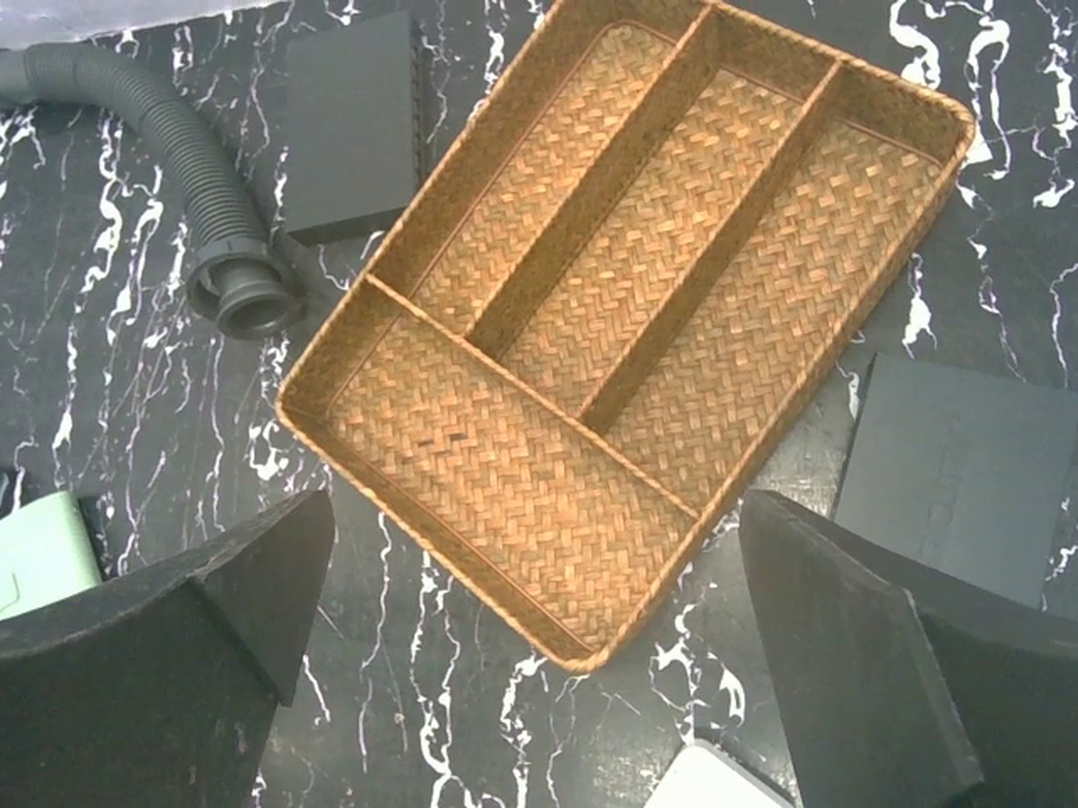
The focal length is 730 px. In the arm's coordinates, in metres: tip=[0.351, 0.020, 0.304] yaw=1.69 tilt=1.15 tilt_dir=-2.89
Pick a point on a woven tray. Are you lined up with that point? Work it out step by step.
Woven tray: pixel (560, 371)
Where the gripper would land if lowered vertically: (663, 561)
Gap right in the picture ≈ -0.065 m
Gap up in the picture ≈ 0.123 m
Picture right, in the arm's axes = (cos(yaw), sin(yaw)) = (cos(1.69), sin(1.69)) = (-0.119, 0.993)
Picture up, in the arm's axes = (-sin(yaw), cos(yaw)) = (-0.993, -0.119)
Move = gap right * picture right + gap up * picture up = -0.065 * (-0.119, 0.993) + 0.123 * (-0.993, -0.119) = (-0.114, -0.079) m
Target = tip + move = (0.351, 0.020) + (-0.114, -0.079) = (0.237, -0.059) m
Distance to move = sqrt((-0.114)^2 + (-0.079)^2) = 0.139 m
Lined up (within 0.02 m)? 0.139 >= 0.02, so no
